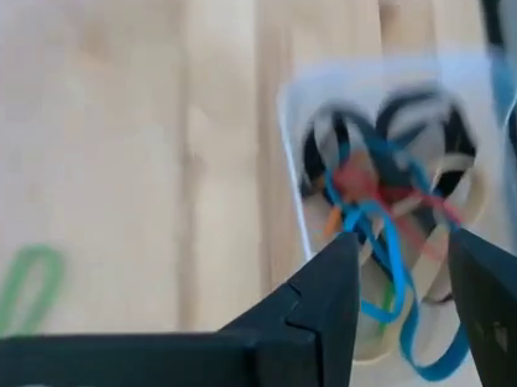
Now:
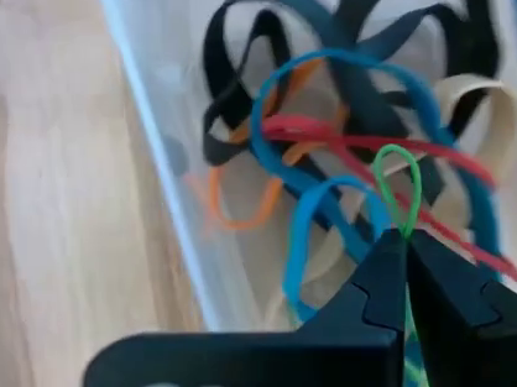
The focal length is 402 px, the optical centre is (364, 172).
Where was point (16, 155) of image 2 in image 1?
[205, 187]
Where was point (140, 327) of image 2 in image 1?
[251, 288]
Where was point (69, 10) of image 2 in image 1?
[237, 117]
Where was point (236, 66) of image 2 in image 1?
[317, 147]
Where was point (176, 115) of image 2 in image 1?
[282, 172]
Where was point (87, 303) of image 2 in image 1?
[227, 270]
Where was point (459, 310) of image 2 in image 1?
on the gripper
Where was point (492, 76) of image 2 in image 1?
[465, 158]
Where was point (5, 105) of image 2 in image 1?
[203, 162]
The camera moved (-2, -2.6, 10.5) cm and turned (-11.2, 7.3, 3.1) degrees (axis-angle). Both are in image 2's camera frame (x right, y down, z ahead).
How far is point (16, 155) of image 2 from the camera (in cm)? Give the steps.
Match in image 1: (205, 187)
Lens distortion: small
Corrected for the turn = (205, 187) rotated by (11.2, -7.3, -3.1) degrees = (139, 117)
Shift in x = 139 - 16 = 123 px
Pixels from centre = 139 - 364 = -225 px
Depth = (focal length * move right - pixels from centre * move ahead) / shift = (402 * (-2) - (-225) * 10.5) / 123 = (-804 - (-2362.5)) / 123 = 1558.5 / 123 = 12.7 cm
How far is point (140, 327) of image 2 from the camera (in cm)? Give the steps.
Match in image 1: (251, 288)
Lens distortion: small
Corrected for the turn = (251, 288) rotated by (11.2, -7.3, -3.1) degrees = (203, 217)
Shift in y = 217 - 327 = -110 px
Pixels from centre = 217 - 172 = 45 px
Depth = (focal length * move down - pixels from centre * move ahead) / shift = (402 * (-2.6) - 45 * 10.5) / (-110) = (-1045.2 - 472.5) / (-110) = -1517.7 / (-110) = 13.8 cm
